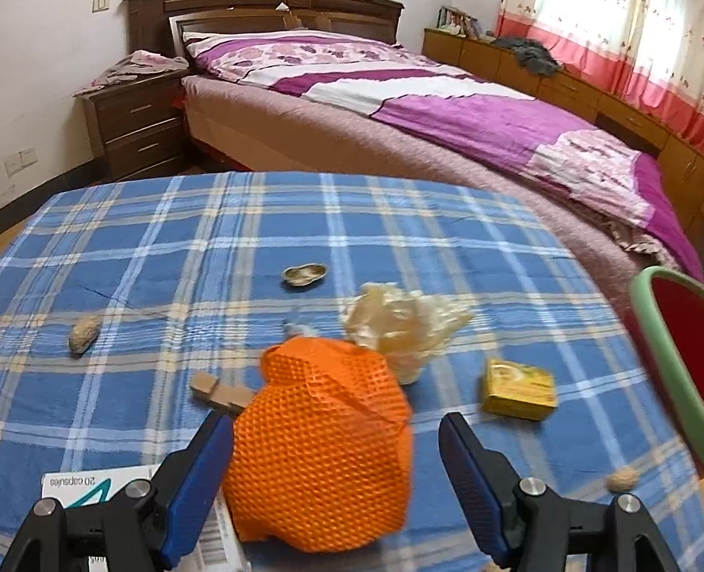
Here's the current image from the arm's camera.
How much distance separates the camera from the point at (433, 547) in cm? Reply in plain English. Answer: Somewhere near 12.0 cm.
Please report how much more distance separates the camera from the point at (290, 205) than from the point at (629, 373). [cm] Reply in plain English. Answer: 9.2 cm.
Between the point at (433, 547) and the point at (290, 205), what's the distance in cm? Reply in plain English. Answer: That's roughly 27.4 cm.
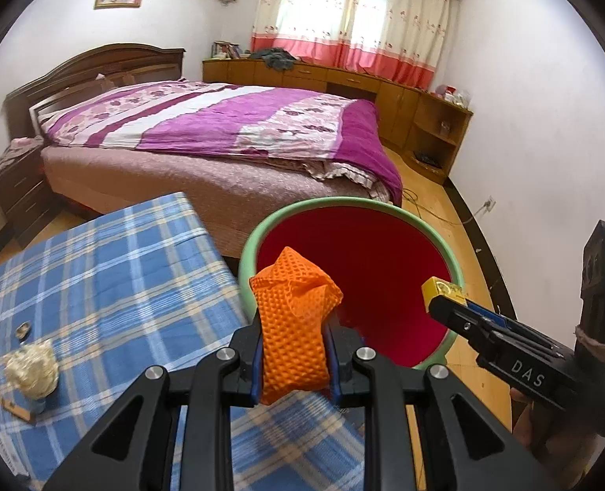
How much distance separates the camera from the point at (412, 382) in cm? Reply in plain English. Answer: Somewhere near 6.5 cm.
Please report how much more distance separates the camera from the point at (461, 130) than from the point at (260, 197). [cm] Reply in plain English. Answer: 103.6 cm.
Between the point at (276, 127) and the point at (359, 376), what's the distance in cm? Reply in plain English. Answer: That's roughly 72.5 cm.
